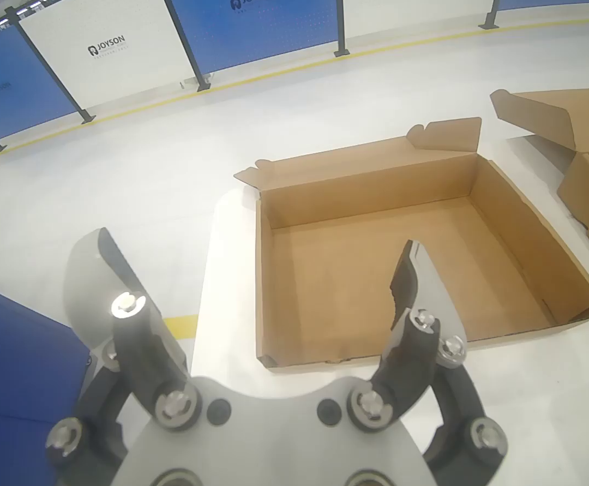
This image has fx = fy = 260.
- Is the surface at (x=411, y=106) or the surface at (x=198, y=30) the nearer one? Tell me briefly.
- The surface at (x=411, y=106).
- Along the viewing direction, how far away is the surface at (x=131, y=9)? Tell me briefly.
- The camera is 7.0 feet from the surface at (x=131, y=9).
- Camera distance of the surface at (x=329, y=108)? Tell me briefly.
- It's roughly 6.8 feet from the lens.
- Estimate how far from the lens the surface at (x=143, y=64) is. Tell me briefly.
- Its depth is about 8.4 feet.
